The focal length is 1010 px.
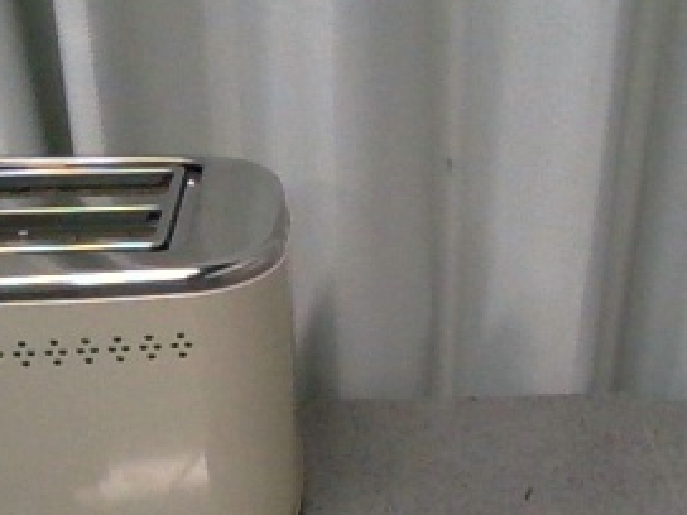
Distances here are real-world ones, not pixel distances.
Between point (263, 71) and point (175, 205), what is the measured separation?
17.4 centimetres

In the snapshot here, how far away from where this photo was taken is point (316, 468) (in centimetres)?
60.3

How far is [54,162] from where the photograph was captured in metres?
0.548

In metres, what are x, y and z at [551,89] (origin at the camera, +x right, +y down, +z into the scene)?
(0.123, -0.097, 0.602)

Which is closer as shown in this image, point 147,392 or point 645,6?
point 147,392

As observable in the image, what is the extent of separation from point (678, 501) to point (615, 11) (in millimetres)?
278

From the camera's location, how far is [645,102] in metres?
0.627

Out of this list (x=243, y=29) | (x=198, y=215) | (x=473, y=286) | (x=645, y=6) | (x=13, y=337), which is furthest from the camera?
(x=473, y=286)

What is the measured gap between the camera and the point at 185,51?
642 millimetres

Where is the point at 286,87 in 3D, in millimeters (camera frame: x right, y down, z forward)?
(-34, -102, 627)

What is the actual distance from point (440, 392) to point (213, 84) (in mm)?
267

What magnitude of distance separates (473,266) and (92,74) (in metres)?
0.272

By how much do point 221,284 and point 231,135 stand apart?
0.830 ft

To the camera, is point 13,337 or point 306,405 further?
point 306,405

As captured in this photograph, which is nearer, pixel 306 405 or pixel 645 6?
pixel 645 6

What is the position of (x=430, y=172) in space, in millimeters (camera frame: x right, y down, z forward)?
(57, -53, 660)

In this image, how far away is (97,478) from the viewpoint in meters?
0.463

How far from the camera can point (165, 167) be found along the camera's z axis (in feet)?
1.777

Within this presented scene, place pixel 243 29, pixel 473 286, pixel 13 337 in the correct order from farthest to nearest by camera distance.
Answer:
1. pixel 473 286
2. pixel 243 29
3. pixel 13 337

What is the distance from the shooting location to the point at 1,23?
0.591 m

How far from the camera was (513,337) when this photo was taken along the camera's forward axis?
2.252ft

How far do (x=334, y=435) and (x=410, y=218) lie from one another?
14.9 cm

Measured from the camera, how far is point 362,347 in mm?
673
